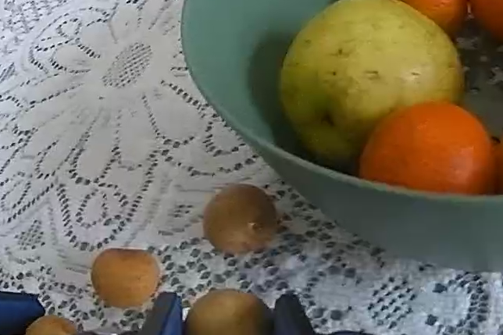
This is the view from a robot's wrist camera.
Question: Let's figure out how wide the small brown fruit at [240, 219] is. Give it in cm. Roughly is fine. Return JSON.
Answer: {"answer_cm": 3}

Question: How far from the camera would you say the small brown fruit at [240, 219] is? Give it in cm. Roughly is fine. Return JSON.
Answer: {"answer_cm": 21}

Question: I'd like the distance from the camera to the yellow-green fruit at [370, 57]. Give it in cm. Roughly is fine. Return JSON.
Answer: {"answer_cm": 18}

